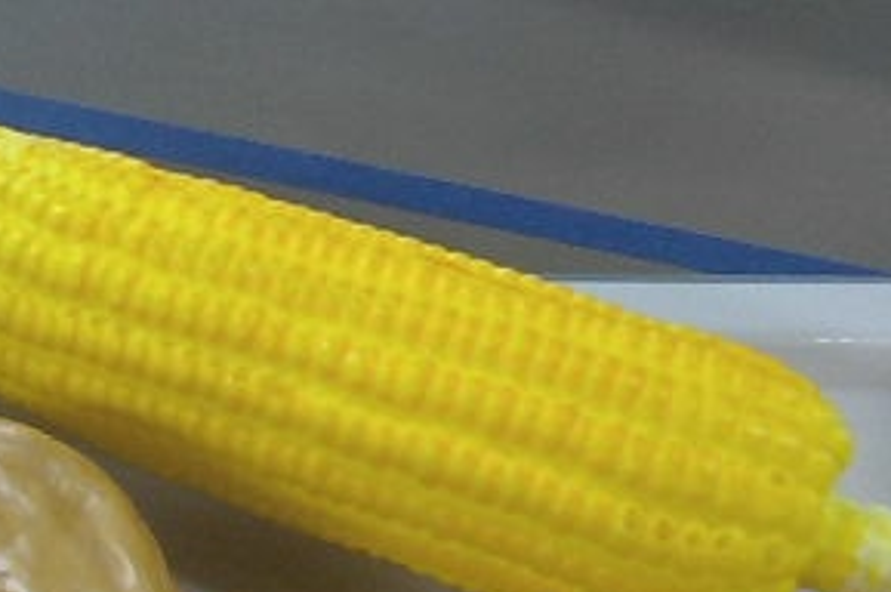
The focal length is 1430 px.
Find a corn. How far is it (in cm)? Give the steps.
Location: (618, 473)
Opposite edges: (315, 536), (412, 240)
Span in the image = sqrt((412 - 315)**2 + (536 - 240)**2) = 311 px
Real span ~ 4.5 cm
Distance = focal length * real span / span in the image = 1430 * 4.5 / 311 = 20.7 cm
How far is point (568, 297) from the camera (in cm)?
20.6
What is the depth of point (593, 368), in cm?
19.8
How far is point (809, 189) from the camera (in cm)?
29.4
